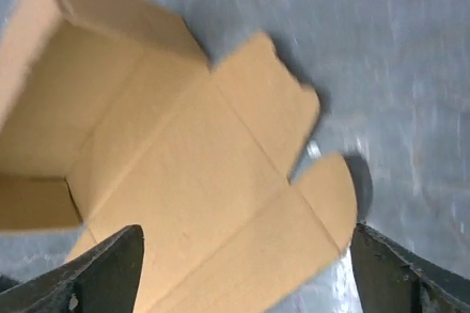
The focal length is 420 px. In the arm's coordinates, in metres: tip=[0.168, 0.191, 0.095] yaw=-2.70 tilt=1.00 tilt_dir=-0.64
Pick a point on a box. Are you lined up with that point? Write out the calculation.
Box: pixel (103, 126)
Spot straight below the gripper: (341, 214)
Offset right in the picture ≈ -0.196 m
Offset up in the picture ≈ 0.058 m
Picture right, in the arm's axes = (cos(yaw), sin(yaw)) = (cos(-2.70), sin(-2.70)) = (-0.904, -0.427)
Picture up, in the arm's axes = (-sin(yaw), cos(yaw)) = (0.427, -0.904)
Move = offset right × picture right + offset up × picture up = -0.196 × (-0.904, -0.427) + 0.058 × (0.427, -0.904) = (0.202, 0.031) m
Goal = tip + move = (0.168, 0.191) + (0.202, 0.031) = (0.370, 0.222) m
Distance to move = √(0.202² + 0.031²) = 0.204 m
Lined up (within 0.02 m)? 0.204 ≥ 0.02, so no
